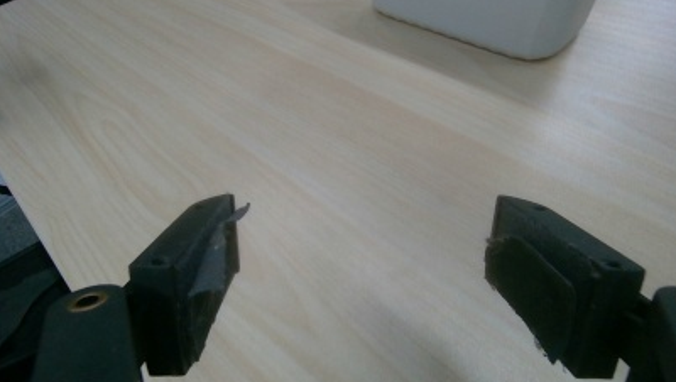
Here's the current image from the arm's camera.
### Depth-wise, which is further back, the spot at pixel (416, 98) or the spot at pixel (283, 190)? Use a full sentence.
Between the spot at pixel (416, 98) and the spot at pixel (283, 190), the greater distance from the camera belongs to the spot at pixel (416, 98).

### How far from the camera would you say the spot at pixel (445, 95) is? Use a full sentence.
In this image, the depth of the spot at pixel (445, 95) is roughly 225 mm.

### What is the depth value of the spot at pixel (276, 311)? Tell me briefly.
The depth of the spot at pixel (276, 311) is 156 mm.

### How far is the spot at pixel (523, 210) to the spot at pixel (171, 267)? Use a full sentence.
The spot at pixel (523, 210) and the spot at pixel (171, 267) sit about 76 mm from each other.

